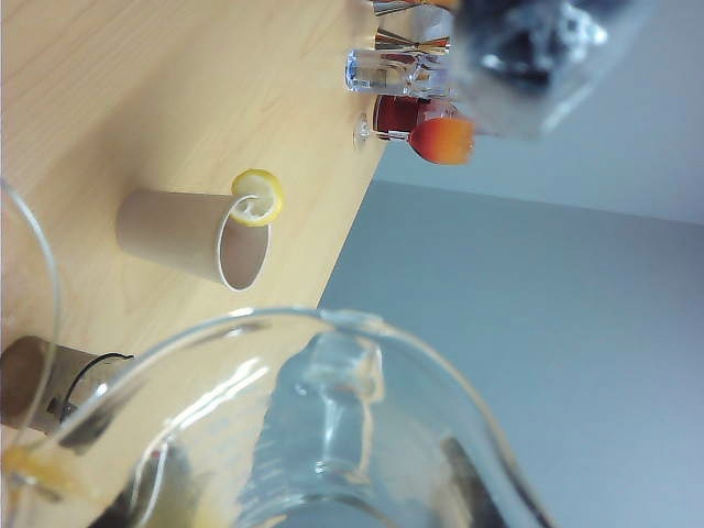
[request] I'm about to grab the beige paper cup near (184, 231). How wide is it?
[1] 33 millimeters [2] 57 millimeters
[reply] 2
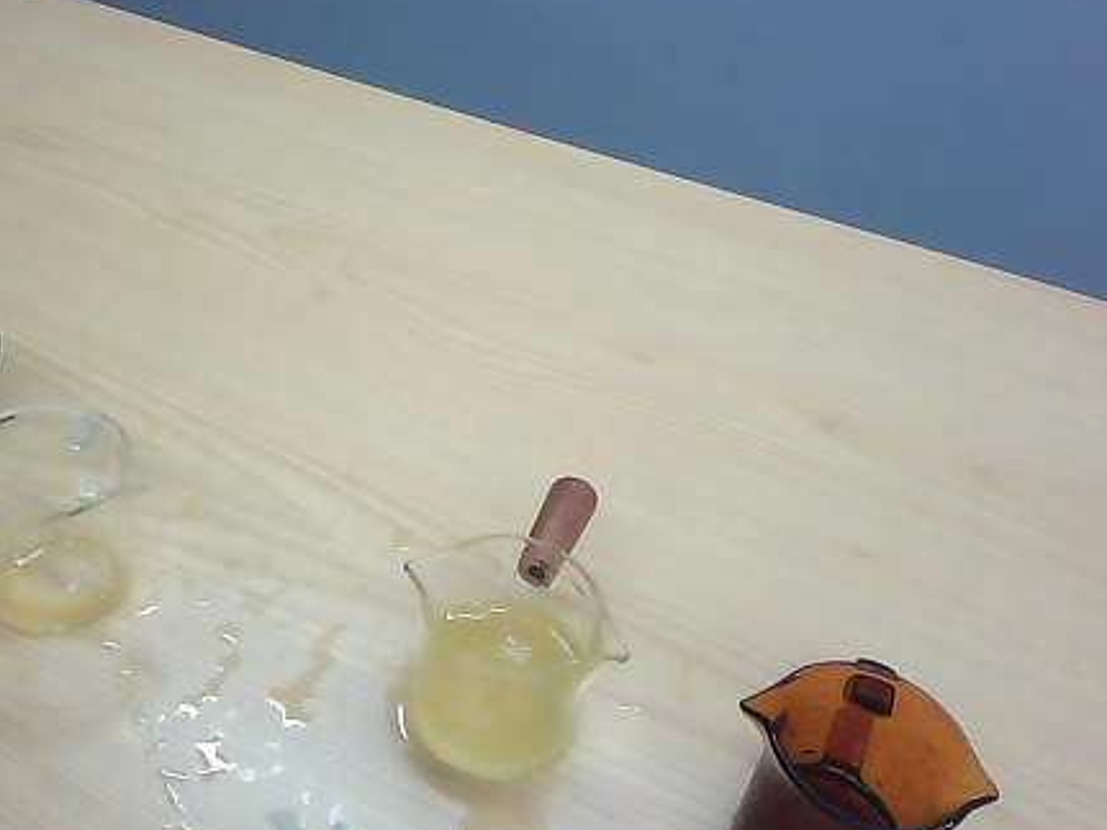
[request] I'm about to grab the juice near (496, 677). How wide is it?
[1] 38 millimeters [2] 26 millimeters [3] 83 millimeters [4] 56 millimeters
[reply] 4
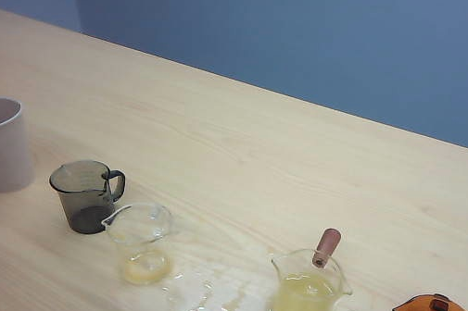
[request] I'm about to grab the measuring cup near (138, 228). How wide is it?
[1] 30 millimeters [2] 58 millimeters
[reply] 2
